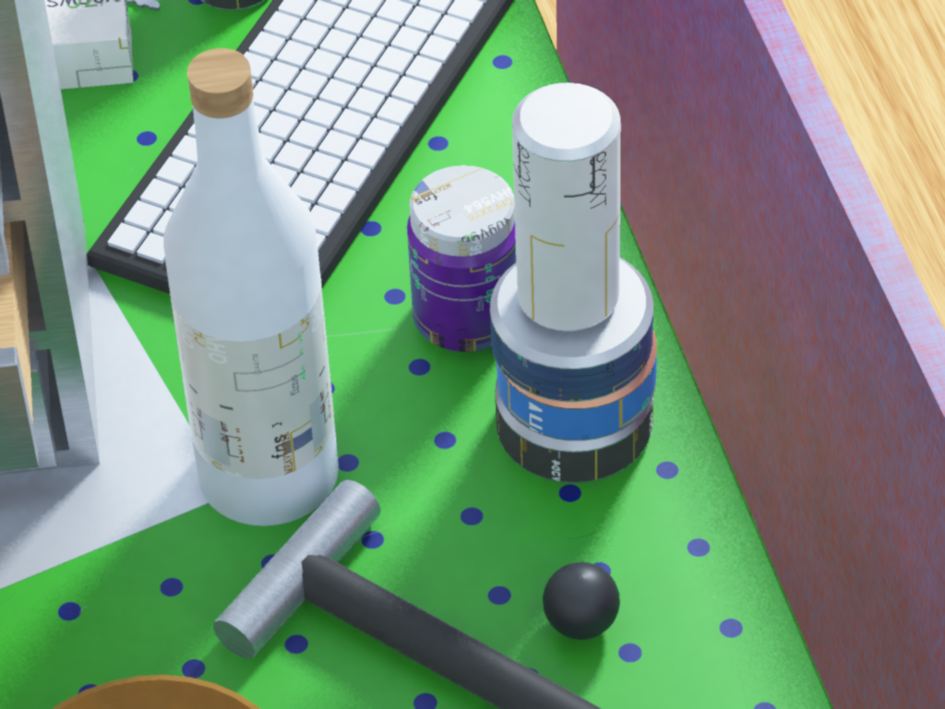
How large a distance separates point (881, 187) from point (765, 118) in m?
0.923

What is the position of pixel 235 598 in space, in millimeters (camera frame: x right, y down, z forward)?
(-122, 126, 1713)

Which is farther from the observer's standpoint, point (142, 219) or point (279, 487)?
point (142, 219)

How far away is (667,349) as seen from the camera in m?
1.841

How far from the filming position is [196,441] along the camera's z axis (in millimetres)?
1746

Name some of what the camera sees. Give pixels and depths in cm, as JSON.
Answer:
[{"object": "hammer", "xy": [374, 610], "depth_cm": 170.0}, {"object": "jar", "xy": [459, 254], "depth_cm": 177.9}]

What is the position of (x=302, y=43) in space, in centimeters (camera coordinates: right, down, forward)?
(-10.2, -18.6, 198.7)

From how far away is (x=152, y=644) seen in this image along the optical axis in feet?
5.643

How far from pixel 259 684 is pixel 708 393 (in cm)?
54.3

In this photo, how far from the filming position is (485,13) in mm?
2000

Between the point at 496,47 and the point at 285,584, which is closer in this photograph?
the point at 285,584

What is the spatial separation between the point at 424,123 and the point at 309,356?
297mm

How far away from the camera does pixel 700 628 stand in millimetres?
1716

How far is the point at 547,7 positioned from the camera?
2.915 meters

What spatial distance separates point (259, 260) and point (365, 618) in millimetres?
204

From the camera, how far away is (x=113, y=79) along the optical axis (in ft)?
6.515

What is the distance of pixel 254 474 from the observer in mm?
1735

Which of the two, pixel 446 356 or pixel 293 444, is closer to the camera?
pixel 293 444
